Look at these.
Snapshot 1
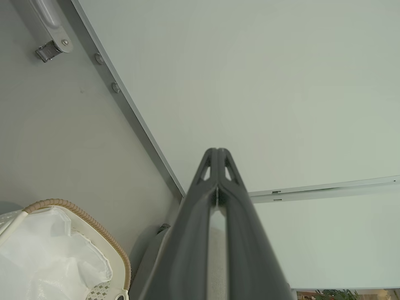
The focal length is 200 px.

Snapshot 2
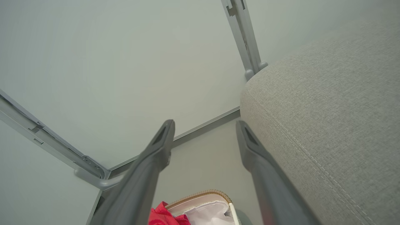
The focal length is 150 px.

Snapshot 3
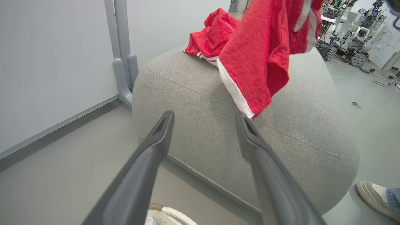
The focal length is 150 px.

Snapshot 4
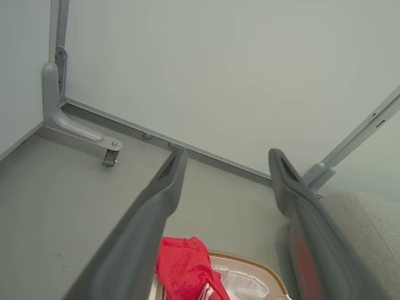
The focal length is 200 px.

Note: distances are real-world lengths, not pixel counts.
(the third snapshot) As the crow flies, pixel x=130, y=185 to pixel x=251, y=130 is 7.3 centimetres.
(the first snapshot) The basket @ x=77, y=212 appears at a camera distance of 37.0 centimetres.
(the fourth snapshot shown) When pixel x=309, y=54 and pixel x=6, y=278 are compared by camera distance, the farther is pixel x=309, y=54.
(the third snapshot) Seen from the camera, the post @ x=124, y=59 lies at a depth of 59.2 centimetres.
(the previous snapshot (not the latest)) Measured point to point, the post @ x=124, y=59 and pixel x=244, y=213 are 67.2 centimetres apart.
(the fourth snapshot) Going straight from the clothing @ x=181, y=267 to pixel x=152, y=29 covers 57.1 centimetres.
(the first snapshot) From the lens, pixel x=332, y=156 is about 69.0 centimetres away.
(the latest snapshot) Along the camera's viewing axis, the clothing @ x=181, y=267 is 32.4 centimetres out.
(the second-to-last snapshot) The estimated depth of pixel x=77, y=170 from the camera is 43.0 centimetres.
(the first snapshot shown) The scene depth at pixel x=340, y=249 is 97.8 centimetres.
